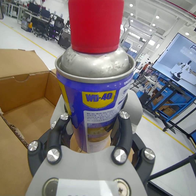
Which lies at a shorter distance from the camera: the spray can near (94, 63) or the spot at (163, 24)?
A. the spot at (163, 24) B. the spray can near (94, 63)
B.
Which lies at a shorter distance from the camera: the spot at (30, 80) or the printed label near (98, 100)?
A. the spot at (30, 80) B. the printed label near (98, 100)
B.
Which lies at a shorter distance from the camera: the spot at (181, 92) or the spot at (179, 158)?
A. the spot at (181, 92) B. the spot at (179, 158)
B.
